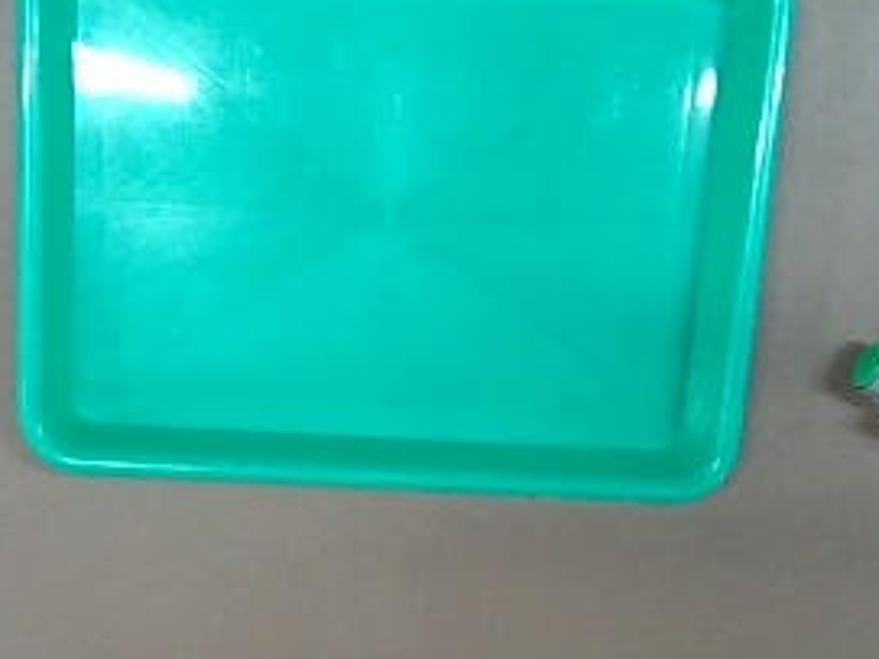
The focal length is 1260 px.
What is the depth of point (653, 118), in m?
0.578
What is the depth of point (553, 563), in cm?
62.7
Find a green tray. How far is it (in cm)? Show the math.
Pixel: (400, 196)
Endpoints: (20, 183), (765, 221)
Size in the image = sqrt((765 - 20)^2 + (221 - 183)^2) = 746 px
Real size: about 33.5 cm
Depth = focal length * real size / size in the image = 1260 * 33.5 / 746 = 56.6 cm
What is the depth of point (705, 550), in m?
0.626
